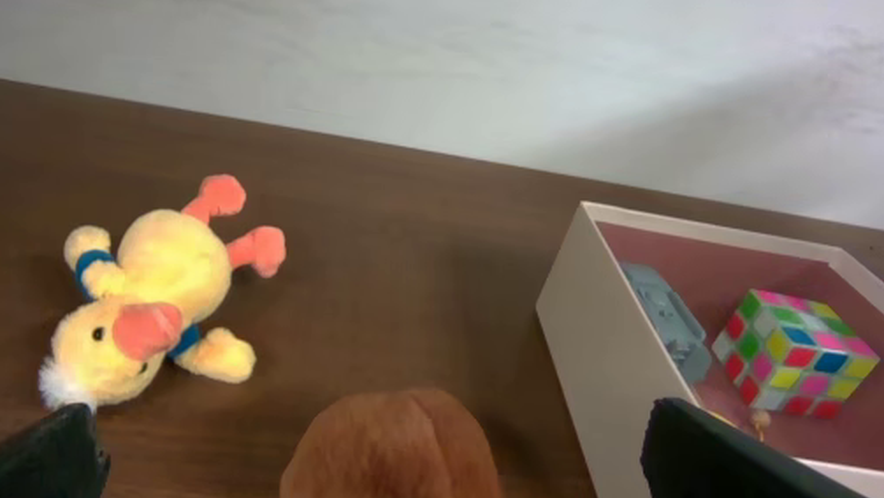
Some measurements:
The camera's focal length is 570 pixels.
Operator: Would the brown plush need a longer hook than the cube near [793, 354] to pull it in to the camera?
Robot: no
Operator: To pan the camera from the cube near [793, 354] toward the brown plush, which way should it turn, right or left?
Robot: left
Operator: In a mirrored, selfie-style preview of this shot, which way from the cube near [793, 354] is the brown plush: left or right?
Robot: right
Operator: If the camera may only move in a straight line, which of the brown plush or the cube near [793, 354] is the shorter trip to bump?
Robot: the brown plush
